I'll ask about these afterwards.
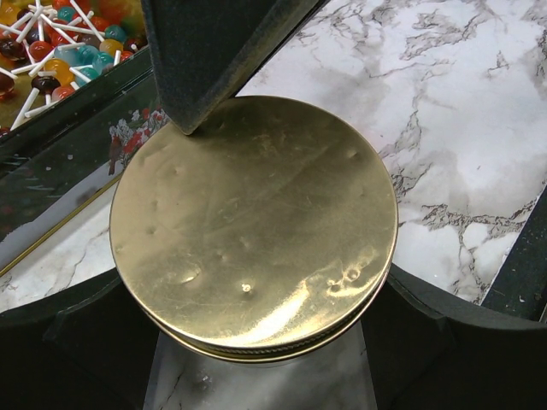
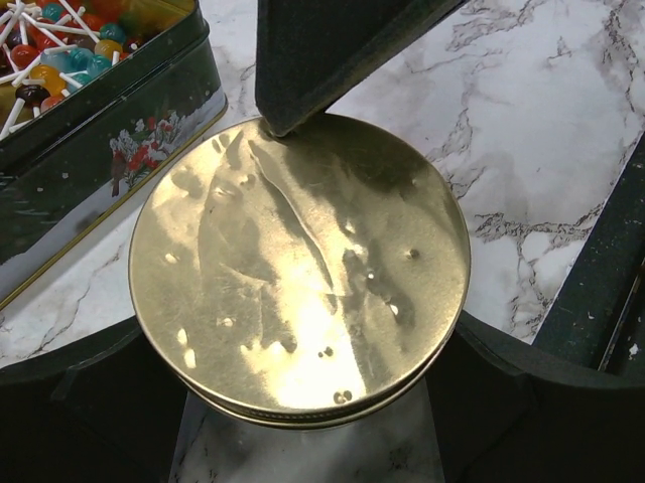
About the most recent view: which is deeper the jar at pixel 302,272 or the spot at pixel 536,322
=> The spot at pixel 536,322.
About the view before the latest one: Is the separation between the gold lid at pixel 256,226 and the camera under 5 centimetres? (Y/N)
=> N.
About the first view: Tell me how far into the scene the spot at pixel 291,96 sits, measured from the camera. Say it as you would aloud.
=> Twenty-one centimetres.
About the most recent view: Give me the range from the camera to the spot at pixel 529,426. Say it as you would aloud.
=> Seven centimetres.
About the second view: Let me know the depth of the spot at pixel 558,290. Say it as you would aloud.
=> Sixteen centimetres.
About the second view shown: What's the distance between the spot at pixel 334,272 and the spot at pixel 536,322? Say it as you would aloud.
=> Eleven centimetres.
